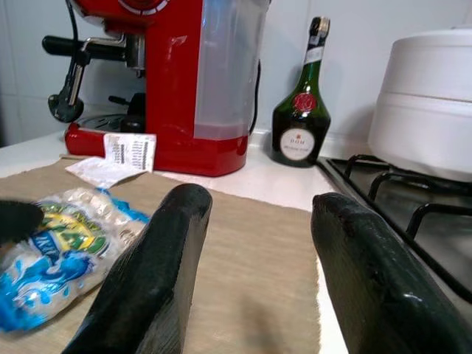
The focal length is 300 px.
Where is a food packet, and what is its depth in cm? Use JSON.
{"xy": [87, 228], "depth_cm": 20.4}
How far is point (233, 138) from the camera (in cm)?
42.8
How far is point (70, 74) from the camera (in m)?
0.40
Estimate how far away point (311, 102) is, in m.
0.50
